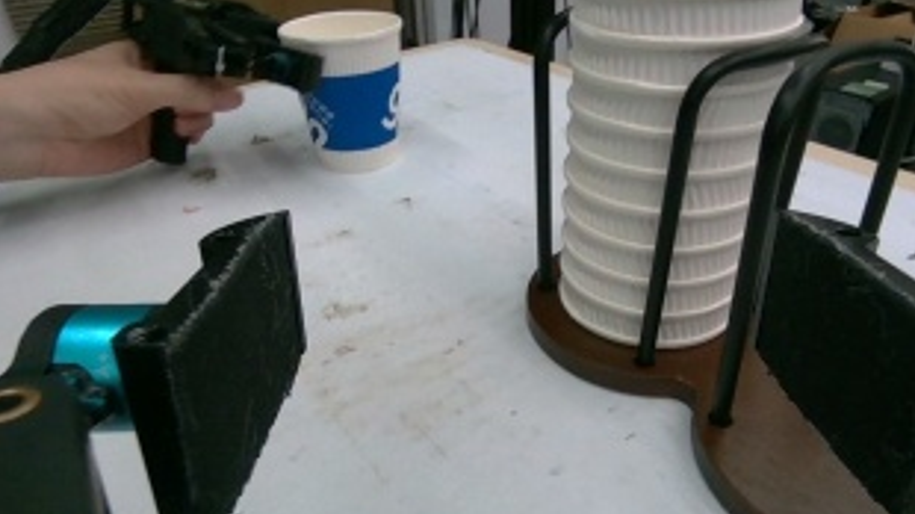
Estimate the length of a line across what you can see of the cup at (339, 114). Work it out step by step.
True size ≈ 10.8 cm
Endpoints: (339, 13), (339, 169)
Size in pixels = 169 - 13 = 156 px
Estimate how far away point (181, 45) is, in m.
0.362
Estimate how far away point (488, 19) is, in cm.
148.8
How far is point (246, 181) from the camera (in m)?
0.436
